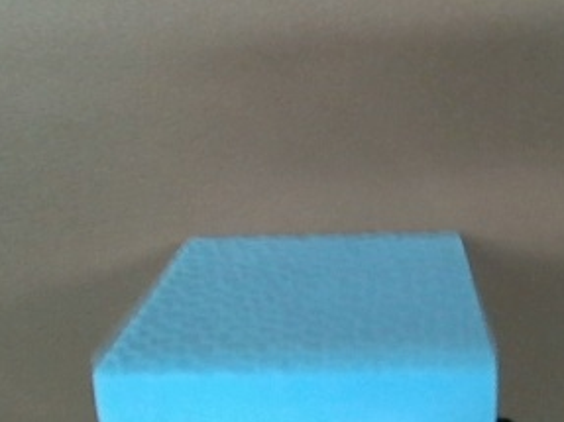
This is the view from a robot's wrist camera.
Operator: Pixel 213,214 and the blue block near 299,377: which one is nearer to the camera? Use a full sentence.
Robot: Checking pixel 213,214 against the blue block near 299,377, the one with less depth is the blue block near 299,377.
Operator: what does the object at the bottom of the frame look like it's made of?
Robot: It looks like foam or a textured plastic, though the blur makes it hard to be sure.
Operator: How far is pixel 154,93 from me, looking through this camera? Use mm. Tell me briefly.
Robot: The camera sees pixel 154,93 at a depth of 159 mm.
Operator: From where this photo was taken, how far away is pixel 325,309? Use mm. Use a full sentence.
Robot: From the viewpoint of this photo, pixel 325,309 is 135 mm away.
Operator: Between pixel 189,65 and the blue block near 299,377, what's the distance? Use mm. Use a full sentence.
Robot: From pixel 189,65 to the blue block near 299,377 it is 70 mm.
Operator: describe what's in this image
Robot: A light blue block-shaped object with a dimpled top sits at the bottom of the frame against a plain brownish-grey surface, slightly blurred.
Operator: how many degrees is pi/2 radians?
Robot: 90 degrees
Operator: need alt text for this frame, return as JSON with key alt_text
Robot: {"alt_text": "Blurry close-up of a light blue block with a textured top on a plain brownish-grey surface"}
